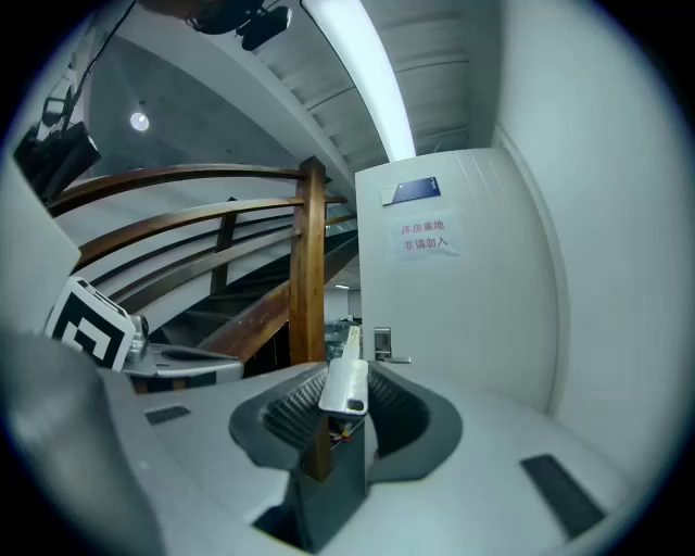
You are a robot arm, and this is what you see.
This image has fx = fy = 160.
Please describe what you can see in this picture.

A gripper holds a small silvery object in front of a pale door with a red-lettered Chinese sign, with a wooden-railed staircase to the left and a bright light strip overhead.

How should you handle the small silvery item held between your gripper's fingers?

Grip it firmly so it doesn't slip.

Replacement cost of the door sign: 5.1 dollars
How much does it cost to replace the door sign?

5.1 dollars

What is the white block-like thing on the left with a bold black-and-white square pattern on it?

It is a block carrying a visual tracking marker.

Say which is nearer to the lens: the spot at 261,226 or the key at 349,383. Reply in plain English.

Should be the key at 349,383.

